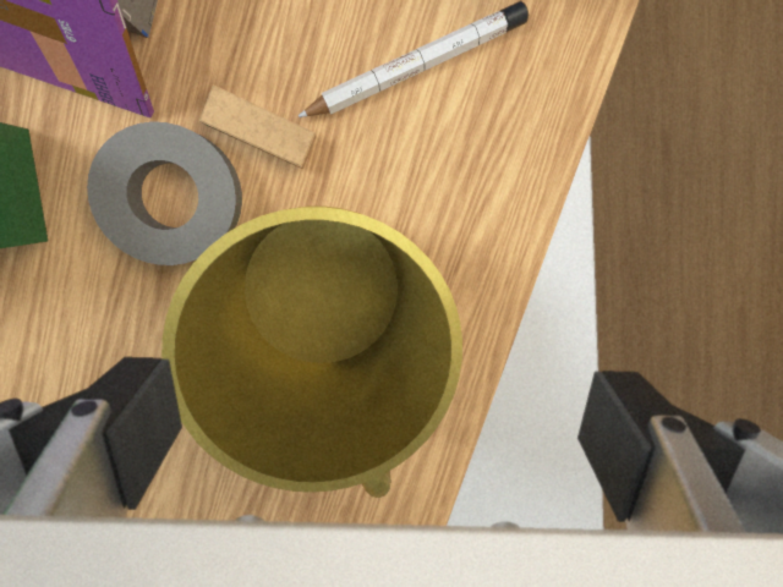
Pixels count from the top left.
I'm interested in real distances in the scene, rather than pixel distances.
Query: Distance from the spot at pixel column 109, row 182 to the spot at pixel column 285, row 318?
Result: 104 millimetres
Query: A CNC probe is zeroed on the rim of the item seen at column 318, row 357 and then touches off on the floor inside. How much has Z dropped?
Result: 114 millimetres
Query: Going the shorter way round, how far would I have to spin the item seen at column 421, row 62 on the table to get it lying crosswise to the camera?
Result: 25 deg
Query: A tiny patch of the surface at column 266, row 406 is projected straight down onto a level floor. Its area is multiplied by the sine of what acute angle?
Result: 1 deg
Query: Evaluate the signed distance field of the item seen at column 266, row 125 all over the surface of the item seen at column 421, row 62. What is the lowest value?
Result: 4 millimetres
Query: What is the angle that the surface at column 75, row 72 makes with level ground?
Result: 63 deg
